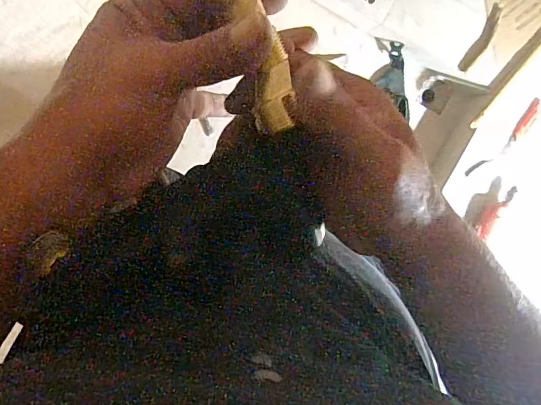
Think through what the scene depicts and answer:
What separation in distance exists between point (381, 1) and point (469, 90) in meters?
0.373

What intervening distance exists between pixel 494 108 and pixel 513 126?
8.6 cm

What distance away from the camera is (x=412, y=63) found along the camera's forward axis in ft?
4.601

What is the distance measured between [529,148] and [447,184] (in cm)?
23.7

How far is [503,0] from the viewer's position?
1.262 metres

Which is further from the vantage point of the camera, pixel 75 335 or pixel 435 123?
pixel 435 123

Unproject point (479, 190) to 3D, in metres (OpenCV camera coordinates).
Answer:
(0.619, -0.045, 1.371)

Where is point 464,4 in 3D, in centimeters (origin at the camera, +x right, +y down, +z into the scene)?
(56.3, -58.7, 128.8)

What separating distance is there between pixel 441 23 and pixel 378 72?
0.721 ft

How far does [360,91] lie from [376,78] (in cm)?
119.0

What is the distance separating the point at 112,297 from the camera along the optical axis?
306mm

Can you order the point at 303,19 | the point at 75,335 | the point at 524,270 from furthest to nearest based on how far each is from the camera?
the point at 303,19, the point at 524,270, the point at 75,335

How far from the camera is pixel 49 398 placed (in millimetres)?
289

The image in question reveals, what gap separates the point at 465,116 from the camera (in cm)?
136.1

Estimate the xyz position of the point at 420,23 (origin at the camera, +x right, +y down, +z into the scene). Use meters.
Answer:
(0.450, -0.548, 1.319)

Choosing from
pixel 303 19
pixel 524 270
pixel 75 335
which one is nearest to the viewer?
pixel 75 335

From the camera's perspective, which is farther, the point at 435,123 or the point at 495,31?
the point at 435,123

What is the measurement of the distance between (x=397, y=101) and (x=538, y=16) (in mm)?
446

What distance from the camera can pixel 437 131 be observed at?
145.9cm

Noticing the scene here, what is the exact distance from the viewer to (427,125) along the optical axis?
4.831 feet

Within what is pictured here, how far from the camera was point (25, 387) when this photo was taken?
0.279 m

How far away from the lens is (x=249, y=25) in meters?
0.194

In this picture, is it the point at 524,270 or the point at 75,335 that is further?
the point at 524,270
